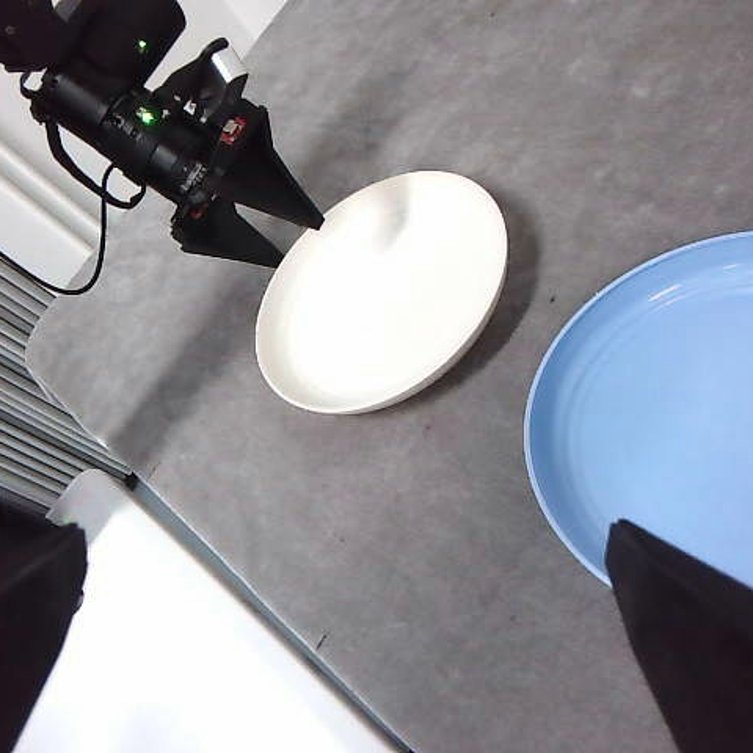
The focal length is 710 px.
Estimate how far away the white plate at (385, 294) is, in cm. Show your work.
Physical size ≈ 19.4 cm
Edge pixels: (282, 396), (485, 193)
Apparent size = √((485 − 282)² + (396 − 193)²) = 287 px
Distance from the camera = focal length × physical size / apparent size = 710 × 19.4 / 287 = 48.0 cm
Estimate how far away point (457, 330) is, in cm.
44.9
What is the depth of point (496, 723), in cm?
33.8
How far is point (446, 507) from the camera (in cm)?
40.7
